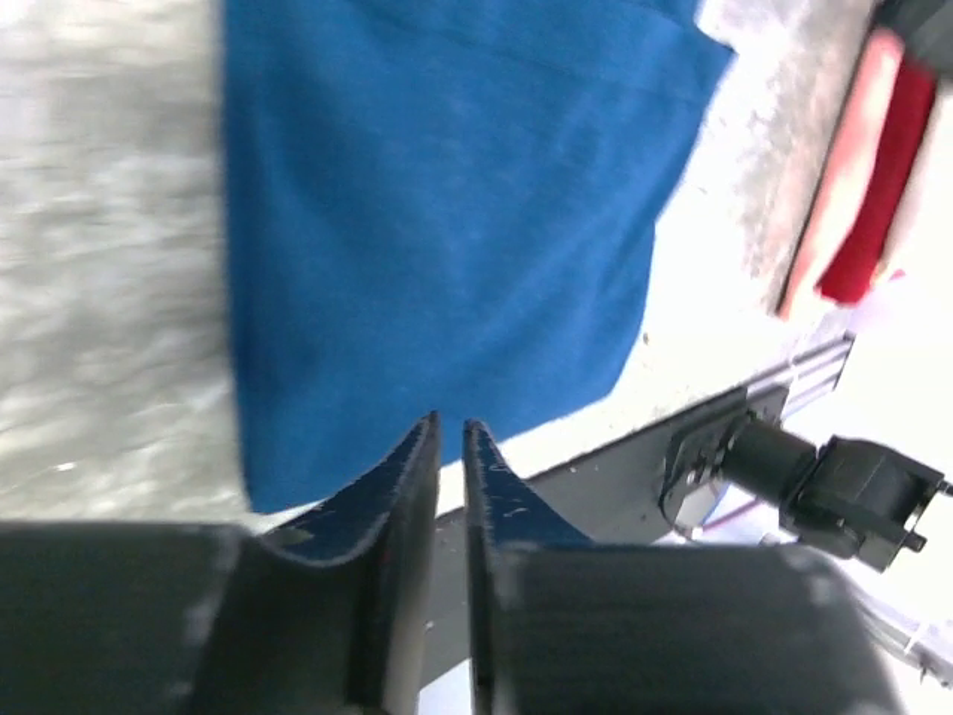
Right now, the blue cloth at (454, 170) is 10.3 centimetres from the gripper tips.
